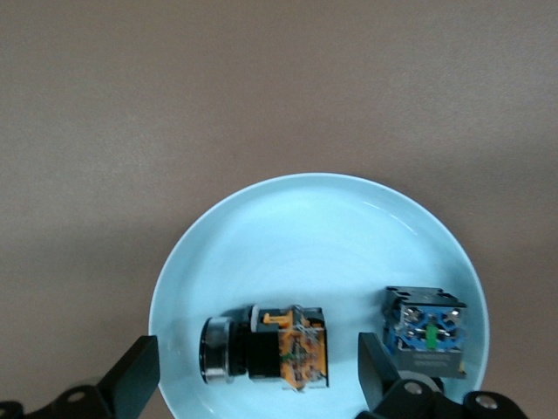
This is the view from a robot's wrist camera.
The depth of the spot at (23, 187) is 20.1 cm.
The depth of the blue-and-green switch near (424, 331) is 17.1 cm.
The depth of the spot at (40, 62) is 19.3 cm.
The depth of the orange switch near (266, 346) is 17.5 cm.
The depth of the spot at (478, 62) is 18.2 cm.
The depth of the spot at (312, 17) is 18.3 cm.
